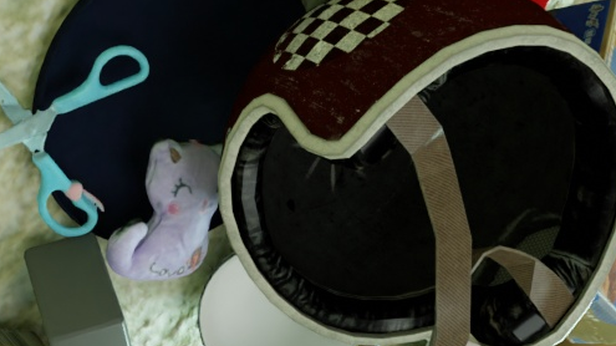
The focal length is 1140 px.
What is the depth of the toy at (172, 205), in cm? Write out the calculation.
Endpoints: (181, 142), (147, 281)
Physical span ≈ 9.0 cm
Span in the image = √((181 - 147)² + (281 - 142)²) = 143 px
Distance = focal length · physical span / span in the image = 1140 · 9.0 / 143 = 71.7 cm
